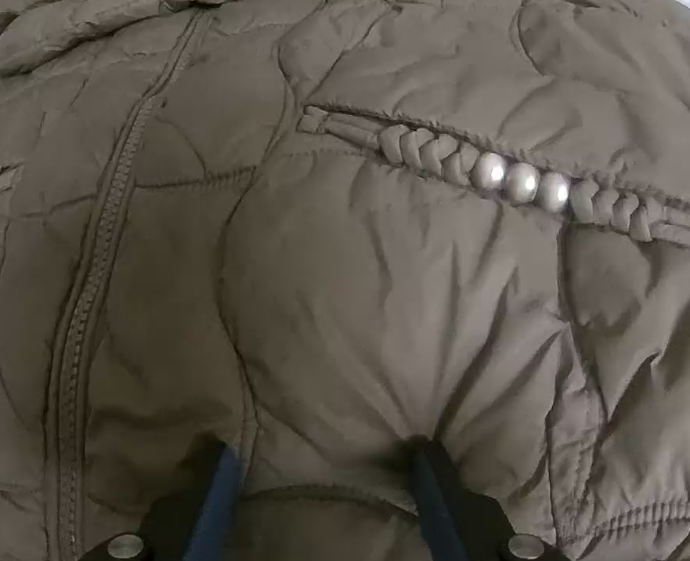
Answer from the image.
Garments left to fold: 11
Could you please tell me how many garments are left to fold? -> 11 garments
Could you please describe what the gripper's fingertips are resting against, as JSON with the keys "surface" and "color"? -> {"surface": "quilted fabric", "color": "olive-brown"}
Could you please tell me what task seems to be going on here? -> Gripping or handling a jacket
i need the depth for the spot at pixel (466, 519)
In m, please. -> Estimated at 0.081 meters.
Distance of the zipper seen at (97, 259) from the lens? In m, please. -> Close to 0.145 meters.
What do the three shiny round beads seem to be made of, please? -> Pearl-like or metallic material
